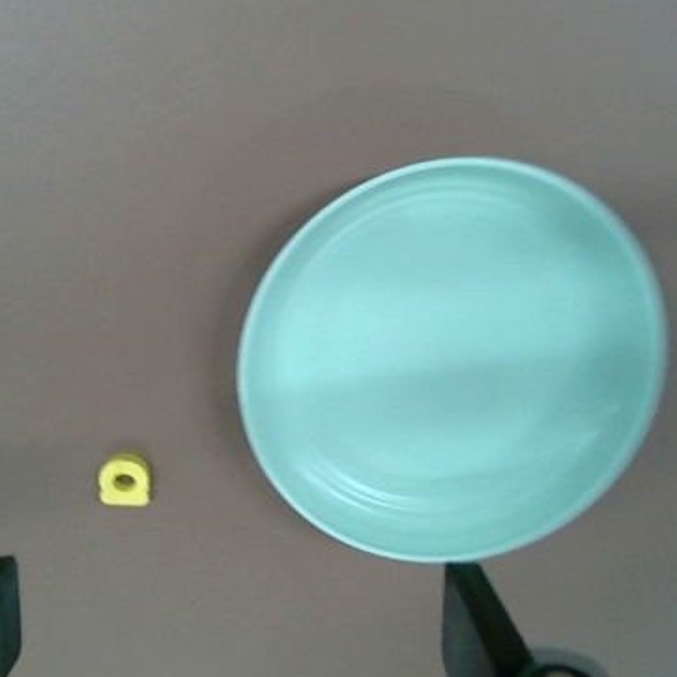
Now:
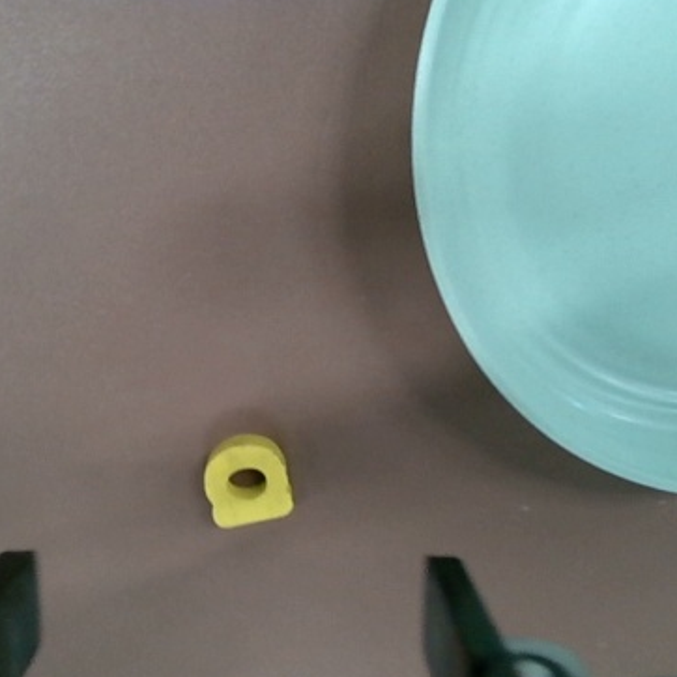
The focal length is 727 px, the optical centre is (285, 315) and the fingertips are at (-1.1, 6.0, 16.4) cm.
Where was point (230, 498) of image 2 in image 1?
[113, 488]
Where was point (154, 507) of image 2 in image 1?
[67, 482]
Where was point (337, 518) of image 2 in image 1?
[173, 514]
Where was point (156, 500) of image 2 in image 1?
[69, 478]
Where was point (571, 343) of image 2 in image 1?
[319, 447]
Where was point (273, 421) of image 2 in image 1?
[148, 450]
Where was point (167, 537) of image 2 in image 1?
[71, 502]
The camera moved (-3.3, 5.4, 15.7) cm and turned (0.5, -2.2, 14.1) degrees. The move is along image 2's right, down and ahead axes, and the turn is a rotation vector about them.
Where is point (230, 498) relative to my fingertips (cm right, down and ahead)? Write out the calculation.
In image 1: (113, 488)
Lens distortion: small
With the camera's turn undone = (113, 488) rotated by (-0.5, 2.2, -14.1) degrees = (189, 527)
Shift in x = 189 − 230 = -41 px
Pixels from centre = 189 − 285 = -96 px
Depth = (focal length × move right − pixels from centre × move ahead) / shift = (727 × (-3.3) − (-96) × 15.7) / (-41) = (-2399.1 − (-1507.2)) / (-41) = -891.9 / (-41) = 21.8 cm
Right of the camera = (x − centre x) × depth / focal length = (230 − 285) × 21.8 / 727 = -1.6 cm
Down from the camera = (y − centre y) × depth / focal length = (498 − 315) × 21.8 / 727 = 5.5 cm
Offset = (right, down, depth) − fingertips = (-1.6, 5.5, 21.8) − (-1.1, 6.0, 16.4) = (-0.5, -0.5, 5.4) cm
Would closing now pinch that exact spot? no
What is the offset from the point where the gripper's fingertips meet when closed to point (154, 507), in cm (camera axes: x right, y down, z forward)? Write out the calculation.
In image 1: (67, 482)
Lens distortion: small
With the camera's turn undone = (67, 482) rotated by (-0.5, 2.2, -14.1) degrees = (144, 531)
Shift in y = 531 − 507 = 24 px
Pixels from centre = 531 − 315 = 216 px
Depth = (focal length × move down − pixels from centre × move ahead) / shift = (727 × 5.4 − 216 × 15.7) / 24 = (3925.8 − 3391.2) / 24 = 534.6 / 24 = 22.3 cm
Right of the camera = (x − centre x) × depth / focal length = (154 − 285) × 22.3 / 727 = -4.0 cm
Down from the camera = (y − centre y) × depth / focal length = (507 − 315) × 22.3 / 727 = 5.9 cm
Offset = (right, down, depth) − fingertips = (-4.0, 5.9, 22.3) − (-1.1, 6.0, 16.4) = (-2.9, -0.1, 5.9) cm
Would closing now pinch that exact spot? no
